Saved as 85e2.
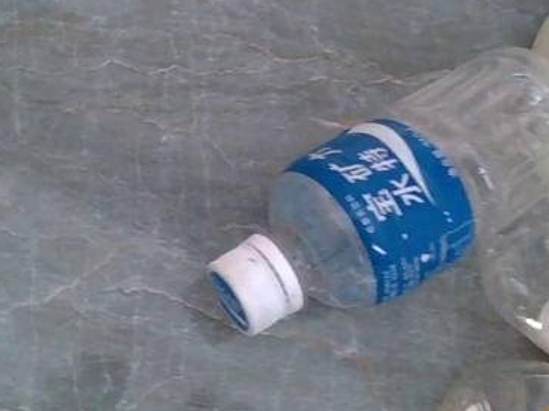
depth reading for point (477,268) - 278 millimeters
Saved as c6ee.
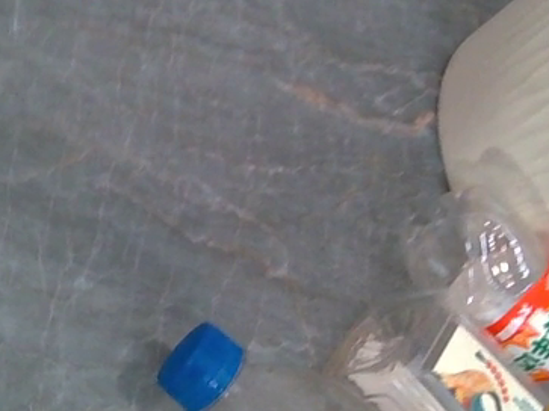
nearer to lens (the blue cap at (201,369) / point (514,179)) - the blue cap at (201,369)
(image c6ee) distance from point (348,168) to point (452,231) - 68 millimeters
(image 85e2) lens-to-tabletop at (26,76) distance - 241 millimeters
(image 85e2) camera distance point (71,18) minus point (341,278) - 48 millimeters
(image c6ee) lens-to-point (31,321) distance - 224 millimeters
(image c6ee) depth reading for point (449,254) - 281 millimeters
